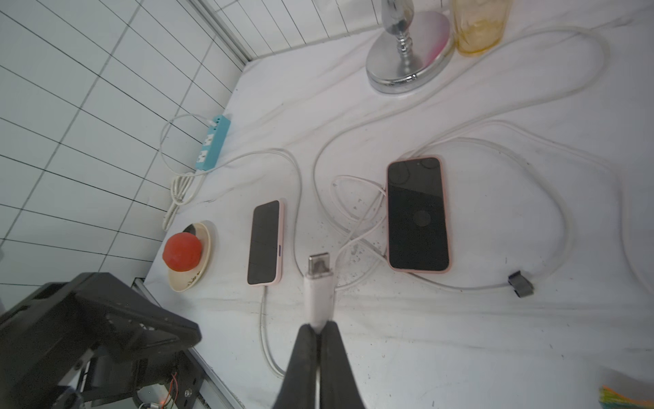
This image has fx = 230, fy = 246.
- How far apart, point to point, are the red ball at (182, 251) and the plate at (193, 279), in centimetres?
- 6 centimetres
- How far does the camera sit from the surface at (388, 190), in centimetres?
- 34 centimetres
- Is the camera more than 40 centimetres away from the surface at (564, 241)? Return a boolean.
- false
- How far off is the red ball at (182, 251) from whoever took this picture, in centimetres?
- 49 centimetres
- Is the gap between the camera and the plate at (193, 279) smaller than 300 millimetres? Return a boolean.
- false
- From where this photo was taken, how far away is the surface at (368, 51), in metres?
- 0.48 metres
